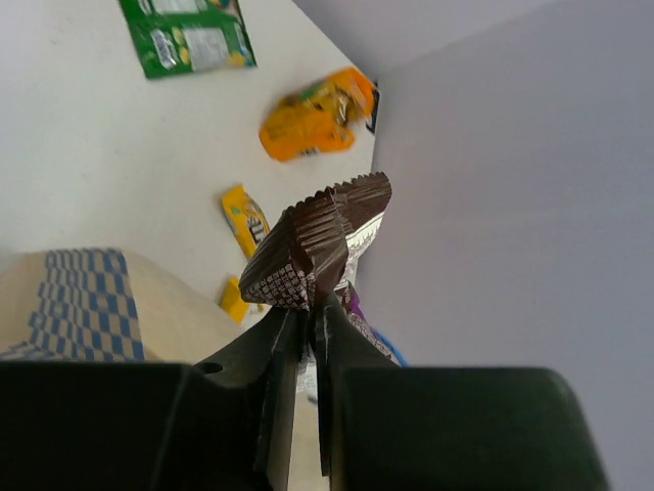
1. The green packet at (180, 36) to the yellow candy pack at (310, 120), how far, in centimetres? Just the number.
19.9
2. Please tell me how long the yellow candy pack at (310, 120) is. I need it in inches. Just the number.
7.6
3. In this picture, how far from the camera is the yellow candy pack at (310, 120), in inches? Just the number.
22.9
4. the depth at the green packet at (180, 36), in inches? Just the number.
20.2
